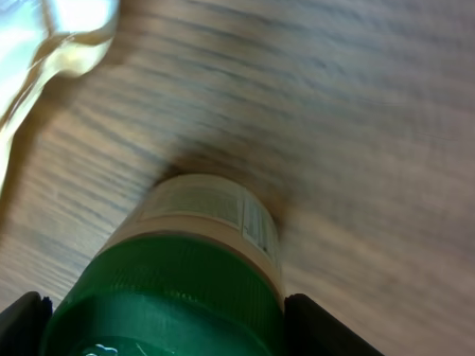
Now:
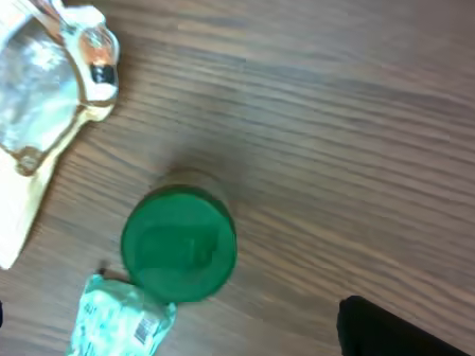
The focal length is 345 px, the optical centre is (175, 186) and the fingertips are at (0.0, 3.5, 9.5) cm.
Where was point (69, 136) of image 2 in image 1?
[29, 100]
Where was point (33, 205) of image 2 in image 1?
out of view
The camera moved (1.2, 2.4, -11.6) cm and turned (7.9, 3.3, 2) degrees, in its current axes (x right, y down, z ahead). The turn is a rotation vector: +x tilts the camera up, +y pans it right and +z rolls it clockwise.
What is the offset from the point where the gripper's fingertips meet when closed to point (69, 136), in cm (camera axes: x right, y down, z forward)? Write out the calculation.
Match in image 1: (29, 100)
Lens distortion: small
Without the rotation = (29, 100) rotated by (-7.9, -3.3, -2) degrees = (7, 153)
Parallax in x = 7 - 69 = -62 px
Pixels from centre = 7 - 175 = -168 px
Depth = (focal length * move right - pixels from centre * move ahead) / parallax = (345 * 1.2 - (-168) * (-11.6)) / (-62) = (414 - 1948.8) / (-62) = -1534.8 / (-62) = 24.8 cm
Right of the camera = (x - centre x) * depth / focal length = (69 - 175) * 24.8 / 345 = -7.6 cm
Down from the camera = (y - centre y) * depth / focal length = (136 - 186) * 24.8 / 345 = -3.6 cm
From the fingertips = (right, down, depth) - fingertips = (-7.6, -3.6, 24.8) - (0.0, 3.5, 9.5) = (-7.6, -7.1, 15.3) cm
If I closed now, would that point be between the fingertips? no
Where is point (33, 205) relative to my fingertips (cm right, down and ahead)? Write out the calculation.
Match in image 1: out of view, so can't triangulate
Depth: about 26.9 cm
Right of the camera = (x - centre x) * depth / focal length = (33 - 175) * 26.9 / 345 = -11.1 cm
Down from the camera = (y - centre y) * depth / focal length = (205 - 186) * 26.9 / 345 = 1.5 cm
From the fingertips = (right, down, depth) - fingertips = (-11.1, 1.5, 26.9) - (0.0, 3.5, 9.5) = (-11.1, -2.0, 17.4) cm
If I closed now, would that point be between the fingertips? no
